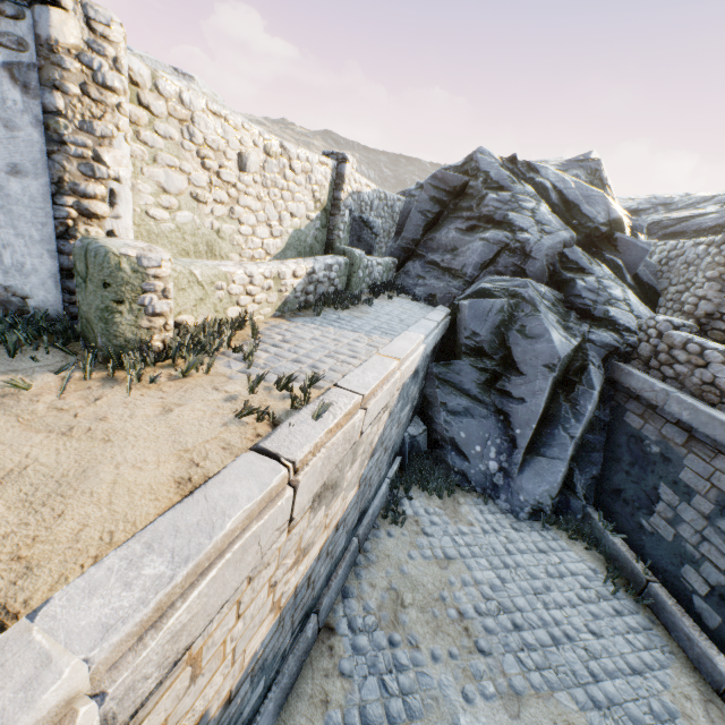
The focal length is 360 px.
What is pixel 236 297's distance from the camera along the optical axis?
529 centimetres

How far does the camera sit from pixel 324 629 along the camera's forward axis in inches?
193

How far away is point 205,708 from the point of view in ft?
8.09

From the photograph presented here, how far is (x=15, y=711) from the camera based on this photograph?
120 centimetres

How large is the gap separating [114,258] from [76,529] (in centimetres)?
247

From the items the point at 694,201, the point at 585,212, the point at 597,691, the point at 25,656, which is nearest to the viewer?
the point at 25,656

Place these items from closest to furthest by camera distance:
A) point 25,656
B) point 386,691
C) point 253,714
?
point 25,656 < point 253,714 < point 386,691

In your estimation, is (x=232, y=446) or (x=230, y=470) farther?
(x=232, y=446)

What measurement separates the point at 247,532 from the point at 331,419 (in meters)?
1.29

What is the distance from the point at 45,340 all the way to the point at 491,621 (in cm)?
679

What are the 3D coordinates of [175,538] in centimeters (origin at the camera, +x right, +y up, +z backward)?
(-98, -92, -189)

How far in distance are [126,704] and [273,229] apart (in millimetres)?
6862

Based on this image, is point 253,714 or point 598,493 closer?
point 253,714

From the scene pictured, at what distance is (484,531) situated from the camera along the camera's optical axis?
7.12 m

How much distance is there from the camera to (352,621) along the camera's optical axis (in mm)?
5055

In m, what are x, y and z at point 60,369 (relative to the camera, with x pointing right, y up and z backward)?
(-2.80, -0.07, -3.37)

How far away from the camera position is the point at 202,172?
5145 millimetres

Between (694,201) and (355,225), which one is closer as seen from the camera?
(355,225)

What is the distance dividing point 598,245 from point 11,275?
39.8 feet

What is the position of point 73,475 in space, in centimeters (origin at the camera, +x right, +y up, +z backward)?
(-185, -72, -232)

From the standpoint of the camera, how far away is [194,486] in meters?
2.42

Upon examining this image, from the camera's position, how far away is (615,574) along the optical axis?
6.55 metres

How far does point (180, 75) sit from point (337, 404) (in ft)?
51.3
